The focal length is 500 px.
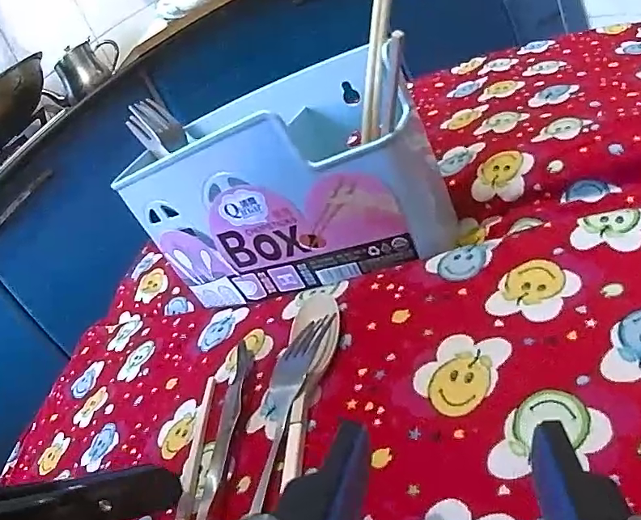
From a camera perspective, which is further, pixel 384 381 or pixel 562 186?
pixel 562 186

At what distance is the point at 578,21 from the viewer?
125.1 cm

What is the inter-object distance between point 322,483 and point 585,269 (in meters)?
0.150

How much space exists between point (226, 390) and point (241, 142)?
0.421 feet

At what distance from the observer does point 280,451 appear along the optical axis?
19.9cm

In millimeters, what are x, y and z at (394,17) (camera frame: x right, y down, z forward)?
(127, -511, 948)

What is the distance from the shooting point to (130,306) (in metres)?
0.458

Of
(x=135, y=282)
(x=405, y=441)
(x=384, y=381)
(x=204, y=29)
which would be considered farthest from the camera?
(x=204, y=29)

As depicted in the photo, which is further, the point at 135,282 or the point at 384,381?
the point at 135,282

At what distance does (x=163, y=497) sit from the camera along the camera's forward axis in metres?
0.192

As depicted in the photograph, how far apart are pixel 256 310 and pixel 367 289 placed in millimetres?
81

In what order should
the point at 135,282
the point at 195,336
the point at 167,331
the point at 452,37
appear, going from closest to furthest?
the point at 195,336 → the point at 167,331 → the point at 135,282 → the point at 452,37

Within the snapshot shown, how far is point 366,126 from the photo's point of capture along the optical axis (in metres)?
0.265

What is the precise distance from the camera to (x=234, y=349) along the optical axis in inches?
11.29

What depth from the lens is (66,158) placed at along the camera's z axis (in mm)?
704

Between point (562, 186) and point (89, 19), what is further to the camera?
point (89, 19)

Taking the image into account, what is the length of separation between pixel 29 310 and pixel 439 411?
754mm

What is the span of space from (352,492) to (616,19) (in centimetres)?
160.9

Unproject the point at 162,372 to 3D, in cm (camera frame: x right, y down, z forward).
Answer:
(-10.9, 7.1, 31.6)

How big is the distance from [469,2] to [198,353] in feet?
3.518

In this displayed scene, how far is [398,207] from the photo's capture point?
0.814ft

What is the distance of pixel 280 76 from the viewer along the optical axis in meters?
0.861

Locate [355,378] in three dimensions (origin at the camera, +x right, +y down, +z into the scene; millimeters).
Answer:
(14, 51, 210)
